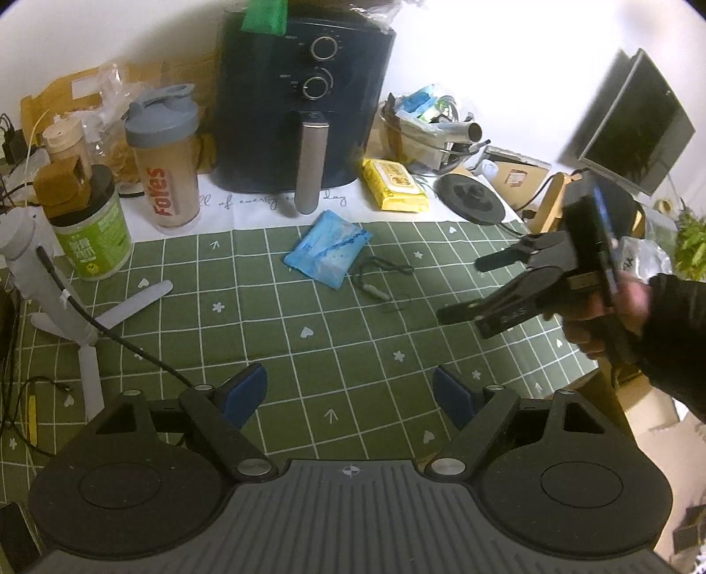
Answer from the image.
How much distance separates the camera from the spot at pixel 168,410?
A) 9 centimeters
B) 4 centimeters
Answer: A)
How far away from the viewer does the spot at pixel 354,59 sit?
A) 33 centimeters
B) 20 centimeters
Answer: A)
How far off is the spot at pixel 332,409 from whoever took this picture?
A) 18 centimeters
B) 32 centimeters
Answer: B)
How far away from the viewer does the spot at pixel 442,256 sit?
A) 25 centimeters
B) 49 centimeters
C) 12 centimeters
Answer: B)
